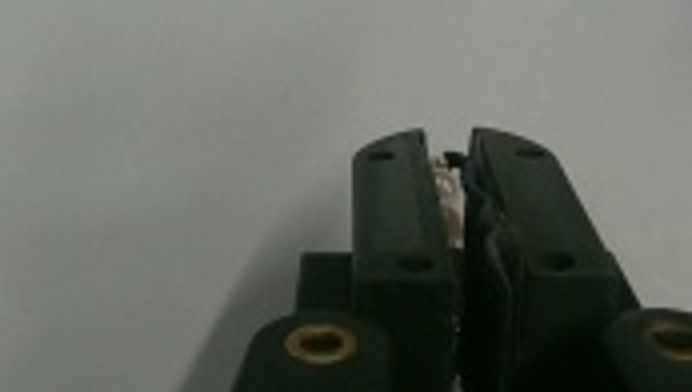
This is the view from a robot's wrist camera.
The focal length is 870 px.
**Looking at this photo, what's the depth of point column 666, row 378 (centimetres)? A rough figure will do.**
It's roughly 7 centimetres from the lens.

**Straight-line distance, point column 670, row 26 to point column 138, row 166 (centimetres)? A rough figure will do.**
Looks like 9 centimetres.

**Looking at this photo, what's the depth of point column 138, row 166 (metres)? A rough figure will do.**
I'd estimate 0.13 metres.

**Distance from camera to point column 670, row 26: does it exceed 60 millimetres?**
yes

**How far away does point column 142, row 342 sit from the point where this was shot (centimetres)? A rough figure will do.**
About 11 centimetres from the camera.

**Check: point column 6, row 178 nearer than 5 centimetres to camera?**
no

